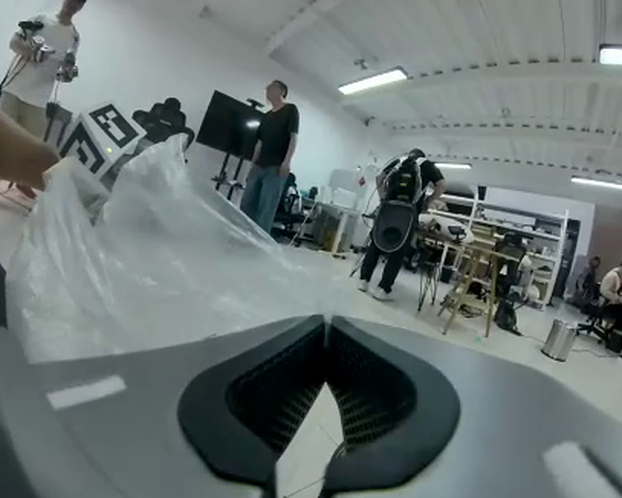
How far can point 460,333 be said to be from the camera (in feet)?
5.486

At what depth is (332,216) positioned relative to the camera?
414.9cm

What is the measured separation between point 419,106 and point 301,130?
7.102ft

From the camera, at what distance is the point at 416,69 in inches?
94.96

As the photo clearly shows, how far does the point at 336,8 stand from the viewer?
178.3 centimetres

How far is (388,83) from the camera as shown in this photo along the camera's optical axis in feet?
9.638

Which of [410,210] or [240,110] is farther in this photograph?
[240,110]

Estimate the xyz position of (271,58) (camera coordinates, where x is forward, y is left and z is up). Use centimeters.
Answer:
(297.1, 71.5, 304.6)

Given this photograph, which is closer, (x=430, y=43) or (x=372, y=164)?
(x=430, y=43)

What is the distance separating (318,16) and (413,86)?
1669 millimetres

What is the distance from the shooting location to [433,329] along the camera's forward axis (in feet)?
5.527

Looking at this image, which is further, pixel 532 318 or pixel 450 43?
pixel 532 318

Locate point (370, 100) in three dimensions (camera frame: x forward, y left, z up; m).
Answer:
(3.458, -1.036, 2.622)

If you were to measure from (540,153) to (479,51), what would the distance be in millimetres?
2845

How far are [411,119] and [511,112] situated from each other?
1949mm

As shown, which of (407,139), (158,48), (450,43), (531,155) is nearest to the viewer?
(450,43)

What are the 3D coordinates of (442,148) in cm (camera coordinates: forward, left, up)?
(456.1, -309.0, 228.9)

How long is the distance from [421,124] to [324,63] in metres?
2.343

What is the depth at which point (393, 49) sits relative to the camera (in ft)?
7.194

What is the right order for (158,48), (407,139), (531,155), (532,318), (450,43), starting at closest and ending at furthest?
(450,43)
(158,48)
(532,318)
(531,155)
(407,139)

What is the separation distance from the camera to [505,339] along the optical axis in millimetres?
1638

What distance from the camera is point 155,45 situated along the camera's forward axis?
6.706 feet

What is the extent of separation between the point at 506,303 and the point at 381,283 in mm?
1468
